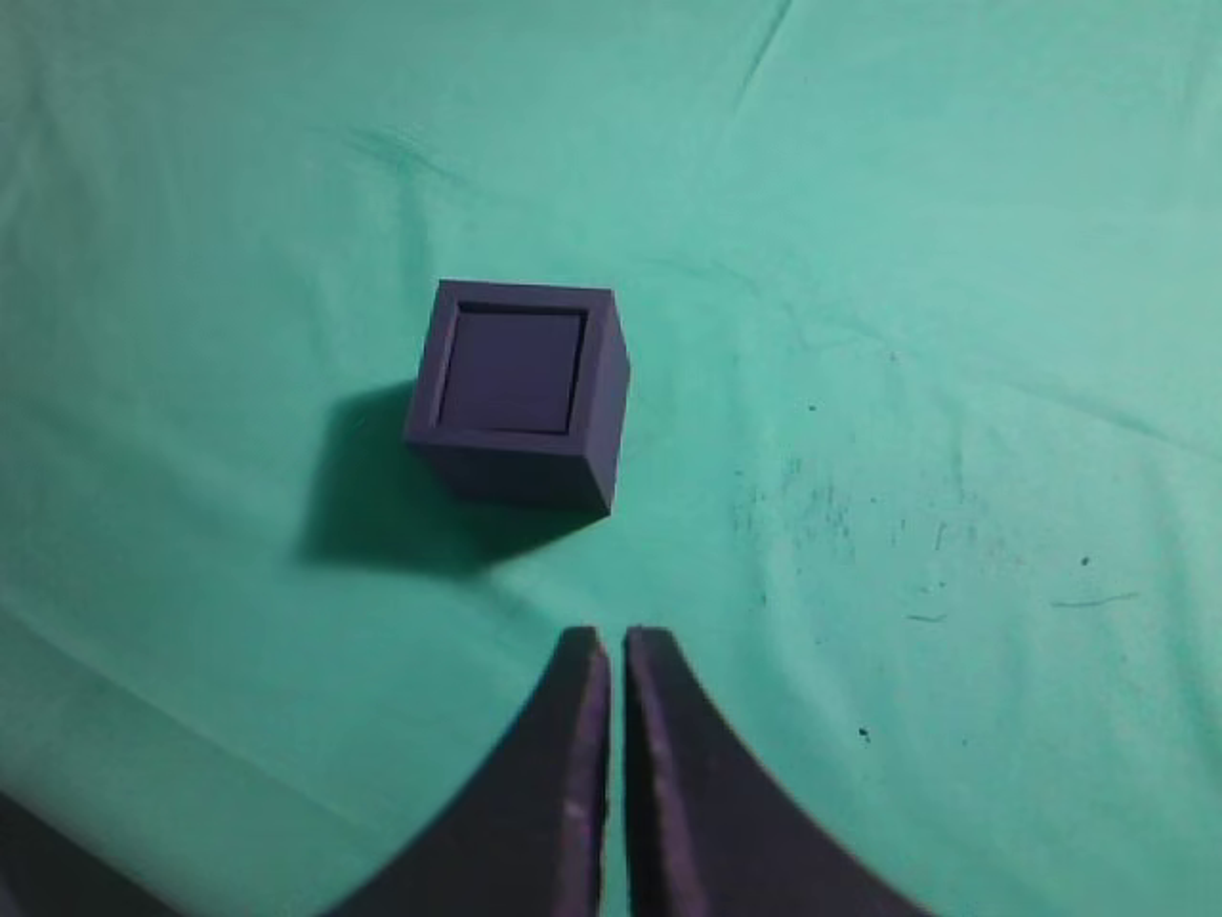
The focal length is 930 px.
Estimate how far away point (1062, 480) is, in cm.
43.5
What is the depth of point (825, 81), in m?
0.541
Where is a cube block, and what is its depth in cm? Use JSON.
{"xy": [512, 369], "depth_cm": 40.4}
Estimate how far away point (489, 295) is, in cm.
41.7
